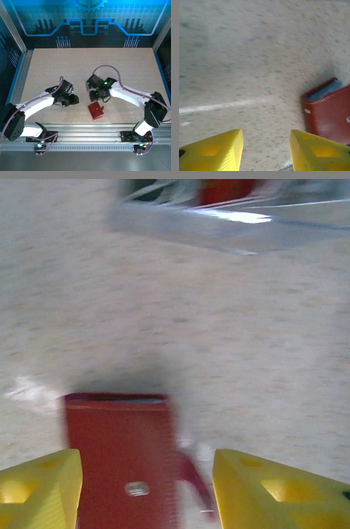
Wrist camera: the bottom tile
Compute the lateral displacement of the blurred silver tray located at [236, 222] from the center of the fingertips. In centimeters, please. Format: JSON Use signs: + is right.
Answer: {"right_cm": 5.4}
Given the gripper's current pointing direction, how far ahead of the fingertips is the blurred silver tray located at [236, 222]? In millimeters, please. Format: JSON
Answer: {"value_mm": 120}
